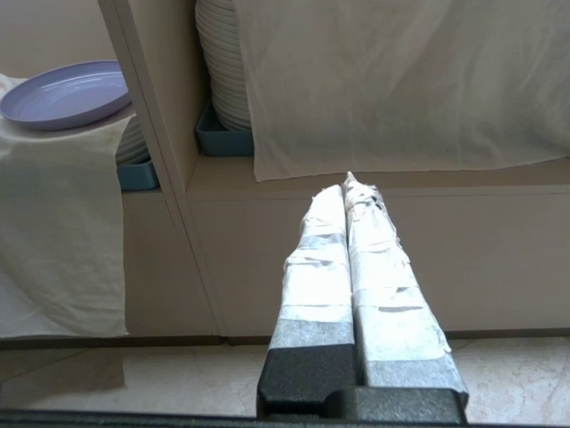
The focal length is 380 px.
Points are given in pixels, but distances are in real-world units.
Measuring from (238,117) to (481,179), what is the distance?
1.142 ft

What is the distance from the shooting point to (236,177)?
539mm

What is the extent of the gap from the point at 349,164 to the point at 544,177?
0.27 meters

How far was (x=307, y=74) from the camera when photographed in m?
0.49

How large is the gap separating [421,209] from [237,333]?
42.4cm

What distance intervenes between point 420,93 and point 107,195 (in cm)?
43.7

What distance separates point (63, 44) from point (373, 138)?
0.63 metres

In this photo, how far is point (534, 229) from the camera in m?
0.53

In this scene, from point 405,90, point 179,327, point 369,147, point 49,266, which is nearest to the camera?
point 405,90

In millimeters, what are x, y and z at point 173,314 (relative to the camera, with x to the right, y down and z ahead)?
(-200, 183, 701)

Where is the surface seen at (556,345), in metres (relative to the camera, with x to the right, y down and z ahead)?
(0.529, 0.256, 0.696)

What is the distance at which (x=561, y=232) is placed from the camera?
1.735 feet

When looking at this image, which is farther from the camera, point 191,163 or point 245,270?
point 245,270

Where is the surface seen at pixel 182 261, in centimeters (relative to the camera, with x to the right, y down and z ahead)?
(-15.9, 7.4, 60.4)

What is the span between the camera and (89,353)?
788 millimetres

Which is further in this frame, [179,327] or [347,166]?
[179,327]

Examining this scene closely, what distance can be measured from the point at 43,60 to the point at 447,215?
79.9 cm

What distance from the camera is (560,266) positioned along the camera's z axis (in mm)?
575

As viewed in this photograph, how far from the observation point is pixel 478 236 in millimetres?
538

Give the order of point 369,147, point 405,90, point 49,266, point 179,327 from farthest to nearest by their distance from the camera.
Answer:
point 179,327
point 49,266
point 369,147
point 405,90

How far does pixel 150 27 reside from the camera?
42.0cm

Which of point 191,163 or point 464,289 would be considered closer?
point 191,163

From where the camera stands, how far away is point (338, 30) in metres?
0.46
